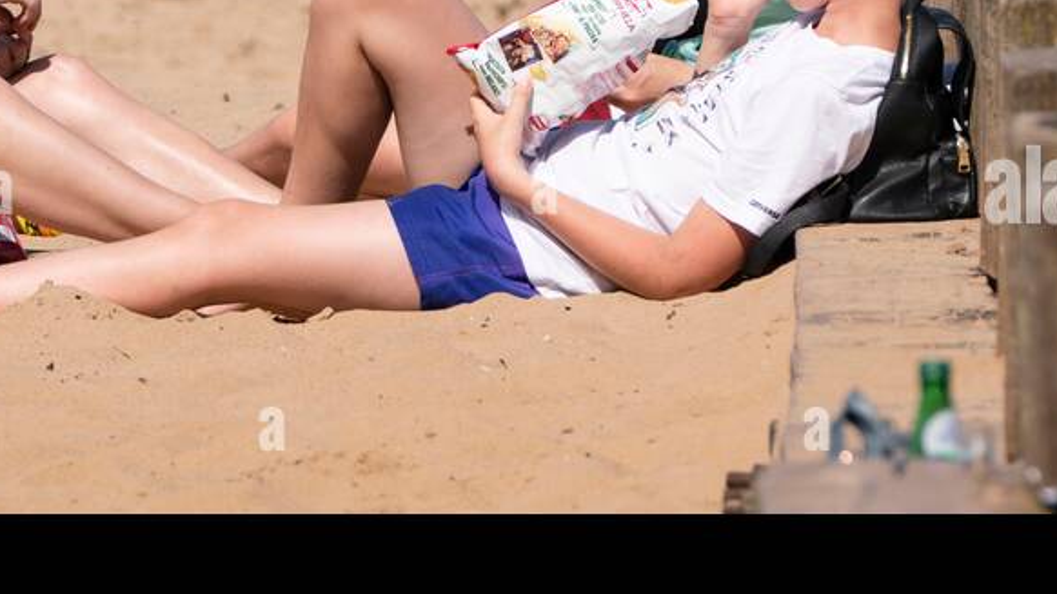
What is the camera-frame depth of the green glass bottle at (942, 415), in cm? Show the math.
Opposite edges: (939, 358), (939, 459)
Actual size across the line of sight ≈ 11.5 cm
Size in the image = 459 - 358 = 101 px
Focal length ≈ 5350 px
Depth = focal length · actual size / size in the image = 5350 · 11.5 / 101 = 609.2 cm
